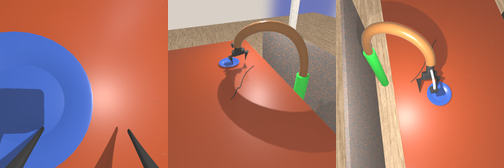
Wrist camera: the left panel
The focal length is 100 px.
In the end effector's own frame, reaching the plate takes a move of 0.067 m left, 0.031 m up and 0.017 m forward.
